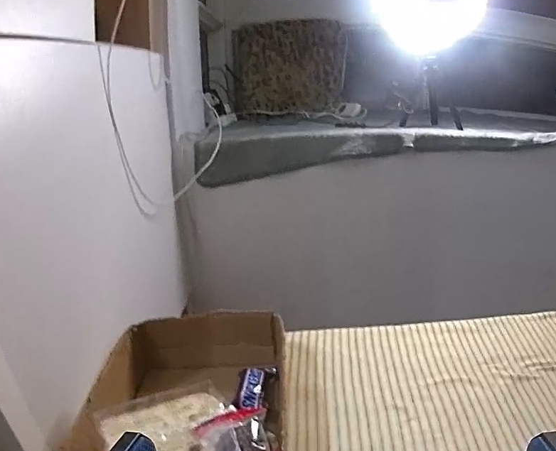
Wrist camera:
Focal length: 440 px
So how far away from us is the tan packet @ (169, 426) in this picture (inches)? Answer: It's 11.1 inches away.
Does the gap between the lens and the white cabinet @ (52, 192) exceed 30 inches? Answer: nope
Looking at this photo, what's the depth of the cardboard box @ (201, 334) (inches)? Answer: The depth is 17.6 inches.
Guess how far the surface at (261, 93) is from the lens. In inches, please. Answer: Looks like 57.5 inches.
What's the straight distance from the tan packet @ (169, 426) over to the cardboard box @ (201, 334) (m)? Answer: Looks like 0.168 metres.
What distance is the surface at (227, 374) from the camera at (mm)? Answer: 434 millimetres from the camera.
